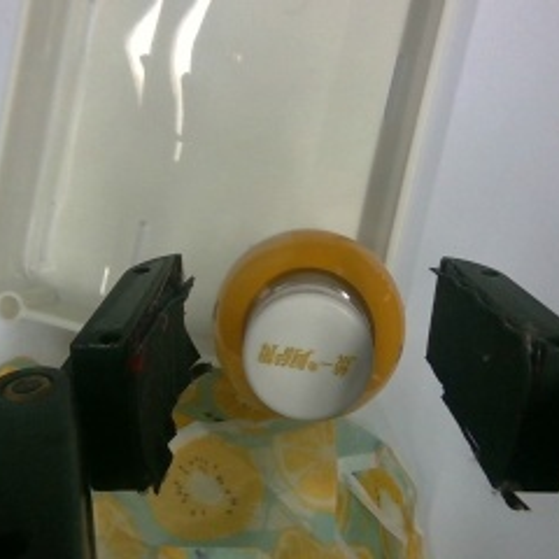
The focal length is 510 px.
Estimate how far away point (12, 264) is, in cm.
27.4
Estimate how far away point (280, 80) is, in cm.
27.1
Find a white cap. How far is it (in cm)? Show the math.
Pixel: (308, 336)
Edges: (243, 345), (371, 345)
Span in the image = 371 − 243 = 128 px
True span ≈ 2.7 cm
Depth = focal length × true span ÷ span in the image = 510 × 2.7 ÷ 128 = 10.8 cm
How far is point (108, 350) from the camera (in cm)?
7.3
